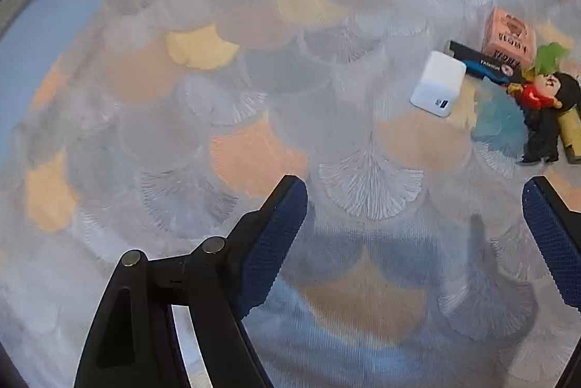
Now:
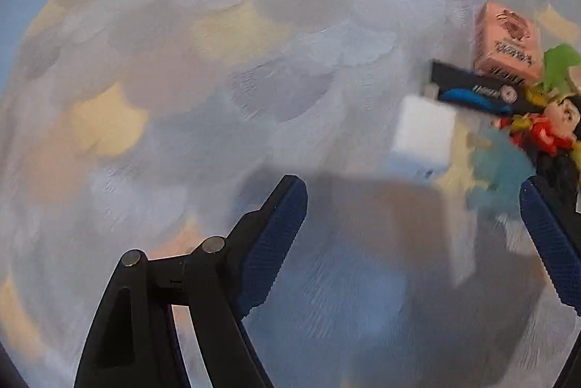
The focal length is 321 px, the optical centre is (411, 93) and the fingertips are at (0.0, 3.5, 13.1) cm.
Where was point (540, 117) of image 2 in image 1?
[529, 84]
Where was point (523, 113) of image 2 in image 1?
[517, 83]
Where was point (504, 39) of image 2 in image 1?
[505, 32]
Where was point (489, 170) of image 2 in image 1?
[489, 111]
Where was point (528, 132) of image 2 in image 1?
[519, 93]
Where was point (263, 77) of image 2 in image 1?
[328, 36]
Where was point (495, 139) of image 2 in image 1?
[495, 94]
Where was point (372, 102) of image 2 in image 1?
[406, 59]
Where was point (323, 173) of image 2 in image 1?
[368, 98]
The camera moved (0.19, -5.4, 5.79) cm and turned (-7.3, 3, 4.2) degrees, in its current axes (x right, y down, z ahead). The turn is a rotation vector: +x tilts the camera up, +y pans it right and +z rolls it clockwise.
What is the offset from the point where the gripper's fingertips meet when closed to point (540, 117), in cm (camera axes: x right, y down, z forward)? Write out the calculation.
In image 1: (529, 84)
Lens distortion: small
With the camera's turn undone = (529, 84) rotated by (7.3, -3, -4.2) degrees = (509, 35)
Disparity in y = 35 − 117 = -82 px
Pixels from centre = 35 − 93 = -58 px
Depth = (focal length × move down − pixels from centre × move ahead) ÷ disparity = (321 × (-5.4) − (-58) × 5.79) ÷ (-82) = (-1733.4 − (-335.82)) ÷ (-82) = -1397.58 ÷ (-82) = 17.0 cm
Right of the camera ≈ 7.3 cm
Down from the camera ≈ 1.3 cm
From the fingertips = (right, down, depth) − fingertips = (7.3, 1.3, 17.0) − (0.0, 3.5, 13.1) = (7.3, -2.2, 3.9) cm
Would the fingertips close on that exact spot? no
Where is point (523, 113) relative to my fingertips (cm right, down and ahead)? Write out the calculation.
In image 1: (517, 83)
Lens distortion: small
With the camera's turn undone = (517, 83) rotated by (7.3, -3, -4.2) degrees = (497, 35)
Disparity in y = 35 − 113 = -78 px
Pixels from centre = 35 − 93 = -58 px
Depth = (focal length × move down − pixels from centre × move ahead) ÷ disparity = (321 × (-5.4) − (-58) × 5.79) ÷ (-78) = (-1733.4 − (-335.82)) ÷ (-78) = -1397.58 ÷ (-78) = 17.9 cm
Right of the camera ≈ 6.5 cm
Down from the camera ≈ 1.2 cm
From the fingertips = (right, down, depth) − fingertips = (6.5, 1.2, 17.9) − (0.0, 3.5, 13.1) = (6.5, -2.3, 4.8) cm
Would the fingertips close on that exact spot? no
